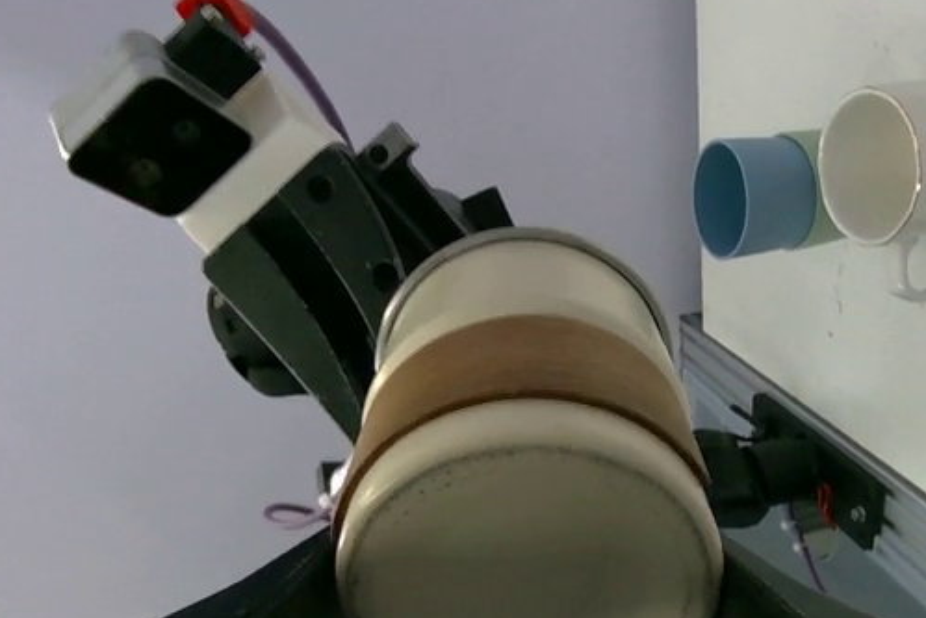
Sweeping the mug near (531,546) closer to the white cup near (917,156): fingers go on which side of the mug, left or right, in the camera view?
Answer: left
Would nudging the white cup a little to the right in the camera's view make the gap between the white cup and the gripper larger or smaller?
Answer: larger
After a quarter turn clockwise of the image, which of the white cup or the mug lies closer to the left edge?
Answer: the mug
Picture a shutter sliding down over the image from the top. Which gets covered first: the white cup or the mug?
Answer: the white cup
